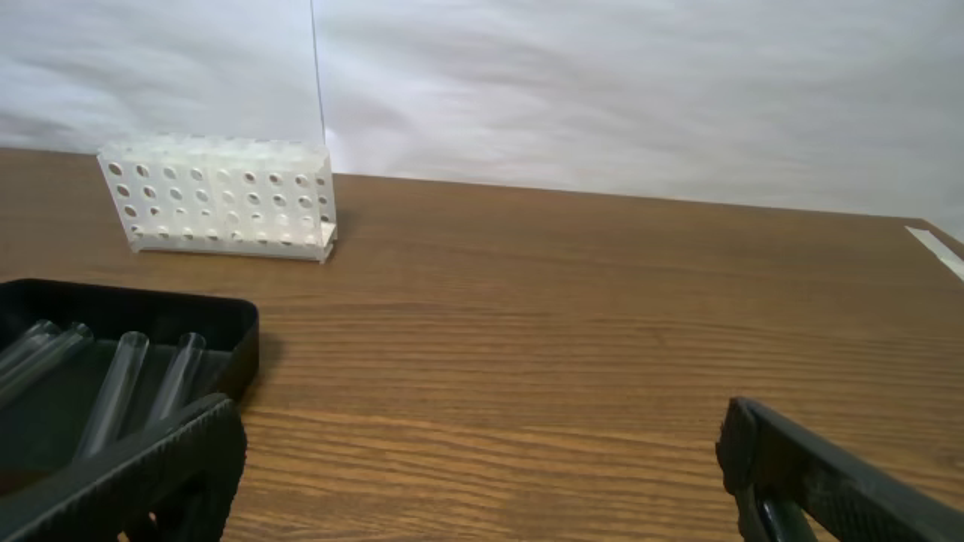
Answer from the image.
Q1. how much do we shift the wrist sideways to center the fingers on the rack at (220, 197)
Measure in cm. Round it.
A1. left: 23 cm

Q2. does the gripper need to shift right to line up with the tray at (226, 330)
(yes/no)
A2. no

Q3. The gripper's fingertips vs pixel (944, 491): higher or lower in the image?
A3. higher

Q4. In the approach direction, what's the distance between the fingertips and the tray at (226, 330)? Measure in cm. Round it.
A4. 20 cm

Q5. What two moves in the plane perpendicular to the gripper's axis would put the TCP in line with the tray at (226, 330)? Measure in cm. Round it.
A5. left: 18 cm, down: 12 cm

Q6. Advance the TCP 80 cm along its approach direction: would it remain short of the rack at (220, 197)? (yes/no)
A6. no

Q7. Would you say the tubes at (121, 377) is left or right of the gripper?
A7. left

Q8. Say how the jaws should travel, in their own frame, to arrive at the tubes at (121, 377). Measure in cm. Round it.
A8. left: 23 cm, down: 13 cm, forward: 17 cm

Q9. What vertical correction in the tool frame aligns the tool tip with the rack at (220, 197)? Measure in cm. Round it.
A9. down: 7 cm

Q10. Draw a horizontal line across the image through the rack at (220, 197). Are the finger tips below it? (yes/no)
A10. yes

